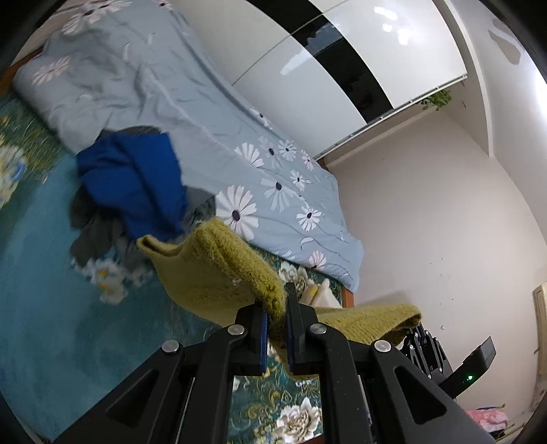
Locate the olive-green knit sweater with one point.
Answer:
(218,273)

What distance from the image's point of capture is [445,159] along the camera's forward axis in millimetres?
1629

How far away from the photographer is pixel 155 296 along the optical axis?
440 mm

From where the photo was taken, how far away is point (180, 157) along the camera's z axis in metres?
0.593

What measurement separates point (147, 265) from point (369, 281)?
210.7cm

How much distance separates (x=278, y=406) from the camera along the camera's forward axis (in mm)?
517

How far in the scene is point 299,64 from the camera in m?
1.077

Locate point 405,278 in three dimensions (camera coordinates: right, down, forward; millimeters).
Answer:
(1318, 443, 1753)

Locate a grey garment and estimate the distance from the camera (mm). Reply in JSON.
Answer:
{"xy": [92, 232], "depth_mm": 351}

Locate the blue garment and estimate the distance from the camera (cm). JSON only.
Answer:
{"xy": [136, 184], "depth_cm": 38.5}

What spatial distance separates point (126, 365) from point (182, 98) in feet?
2.854

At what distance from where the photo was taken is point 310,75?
1142 mm

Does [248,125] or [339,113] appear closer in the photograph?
[248,125]

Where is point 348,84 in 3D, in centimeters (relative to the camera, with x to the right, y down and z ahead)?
(58.6, -116.7, 125.0)

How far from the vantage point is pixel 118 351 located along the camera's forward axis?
0.309 metres

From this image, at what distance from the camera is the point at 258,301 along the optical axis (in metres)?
0.096

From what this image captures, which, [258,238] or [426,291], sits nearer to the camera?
[258,238]

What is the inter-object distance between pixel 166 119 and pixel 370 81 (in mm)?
1504

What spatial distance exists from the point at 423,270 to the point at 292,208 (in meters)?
1.624

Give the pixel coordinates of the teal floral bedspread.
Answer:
(44, 307)

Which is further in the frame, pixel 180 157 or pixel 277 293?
pixel 180 157
